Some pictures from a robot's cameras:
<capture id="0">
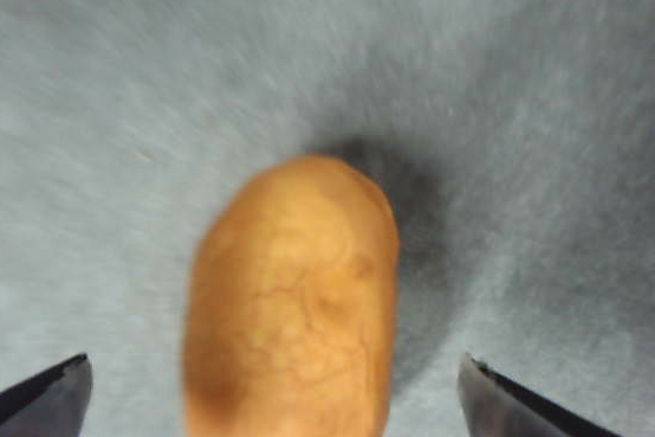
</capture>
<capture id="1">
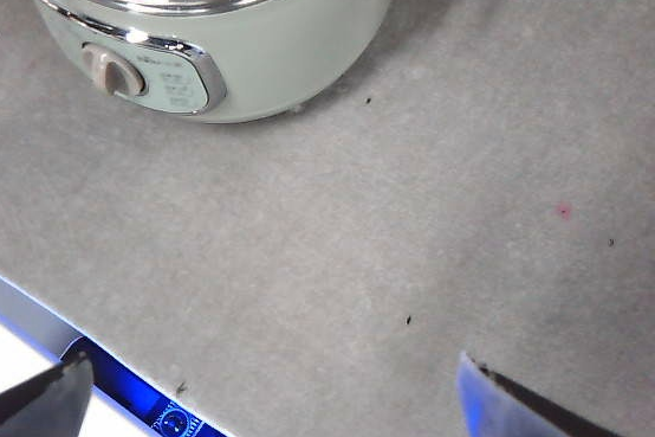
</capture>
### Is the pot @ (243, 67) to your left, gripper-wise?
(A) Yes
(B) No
(A) Yes

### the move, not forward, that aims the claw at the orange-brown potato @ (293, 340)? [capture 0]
right: 0.0 inches and up: 0.5 inches

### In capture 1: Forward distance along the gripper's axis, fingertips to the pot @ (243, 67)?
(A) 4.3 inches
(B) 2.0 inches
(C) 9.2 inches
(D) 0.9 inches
(C) 9.2 inches

